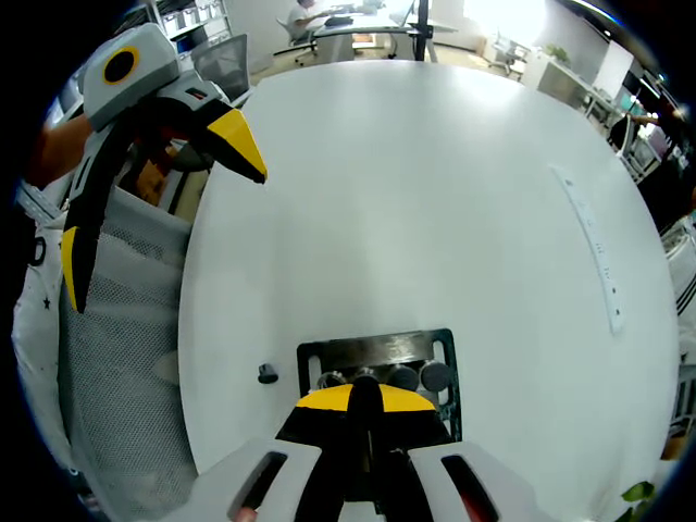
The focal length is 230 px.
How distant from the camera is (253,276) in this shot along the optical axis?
219 millimetres

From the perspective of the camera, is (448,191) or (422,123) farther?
(422,123)

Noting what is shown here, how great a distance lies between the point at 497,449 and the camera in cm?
15.0

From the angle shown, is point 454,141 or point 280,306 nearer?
point 280,306

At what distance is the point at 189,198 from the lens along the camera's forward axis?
1.165m

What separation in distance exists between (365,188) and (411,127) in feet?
0.485

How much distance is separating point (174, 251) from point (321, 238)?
0.206 metres

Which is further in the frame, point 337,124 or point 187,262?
point 337,124

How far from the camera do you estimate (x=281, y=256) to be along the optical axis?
225mm

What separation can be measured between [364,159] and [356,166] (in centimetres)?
1.8

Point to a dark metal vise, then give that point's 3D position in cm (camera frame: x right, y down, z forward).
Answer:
(375, 351), at (1.1, 5.0, 15.0)

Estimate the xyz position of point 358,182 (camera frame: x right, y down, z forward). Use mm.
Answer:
(-2, -111, 252)

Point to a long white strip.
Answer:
(593,244)

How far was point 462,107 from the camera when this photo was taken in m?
0.315

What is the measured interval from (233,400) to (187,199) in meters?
1.563

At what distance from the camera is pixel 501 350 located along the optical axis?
0.184 metres

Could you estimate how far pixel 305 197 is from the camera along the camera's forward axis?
248mm

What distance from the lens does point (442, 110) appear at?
0.308 m

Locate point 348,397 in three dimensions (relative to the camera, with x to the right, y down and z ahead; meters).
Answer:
(-0.005, 0.051, 0.089)
